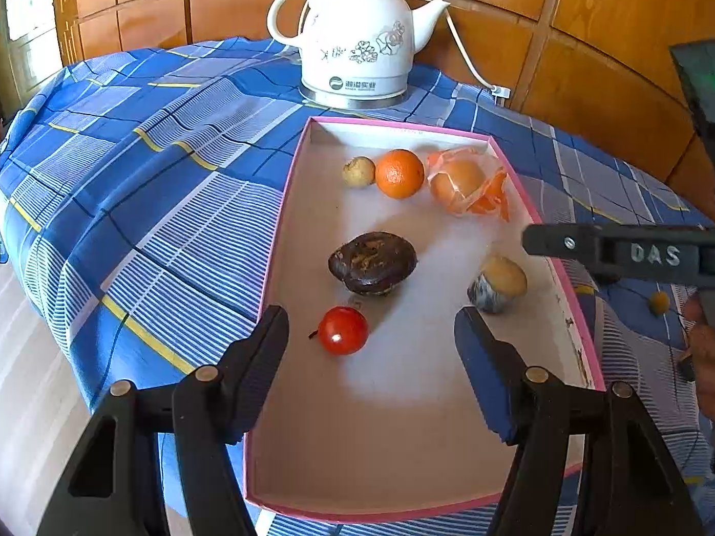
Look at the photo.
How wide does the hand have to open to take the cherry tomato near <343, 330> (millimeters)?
I'd put it at 25 mm.
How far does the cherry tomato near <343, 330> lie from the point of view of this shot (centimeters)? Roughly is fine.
The camera is 15 cm from the cherry tomato near <343, 330>.
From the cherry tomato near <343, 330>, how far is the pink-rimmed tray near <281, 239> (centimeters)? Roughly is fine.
The distance is about 7 cm.
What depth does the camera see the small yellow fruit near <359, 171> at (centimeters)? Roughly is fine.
About 24 cm.
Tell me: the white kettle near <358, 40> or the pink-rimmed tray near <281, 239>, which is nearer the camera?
That would be the pink-rimmed tray.
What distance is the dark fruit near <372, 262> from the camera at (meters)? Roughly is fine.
It's about 0.17 m away.
